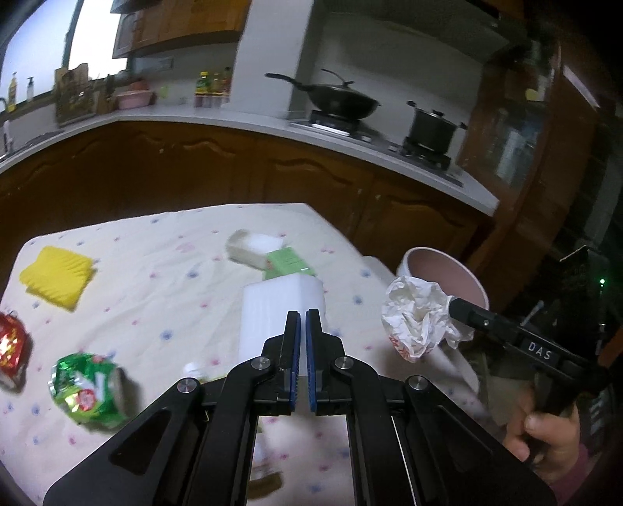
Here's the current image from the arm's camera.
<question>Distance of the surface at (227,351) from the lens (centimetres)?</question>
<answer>Around 23.9 cm.</answer>
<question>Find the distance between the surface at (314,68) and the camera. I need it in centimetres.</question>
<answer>I'd estimate 102.0 cm.</answer>
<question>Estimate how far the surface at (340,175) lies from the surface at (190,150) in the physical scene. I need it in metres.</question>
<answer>About 0.660 m apart.</answer>
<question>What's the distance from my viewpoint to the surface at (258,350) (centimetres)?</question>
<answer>The surface at (258,350) sits about 12.5 cm away.</answer>
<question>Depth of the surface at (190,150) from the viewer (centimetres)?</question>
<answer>I'd say 90.8 cm.</answer>
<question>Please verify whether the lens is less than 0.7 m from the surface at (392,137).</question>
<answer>No.</answer>
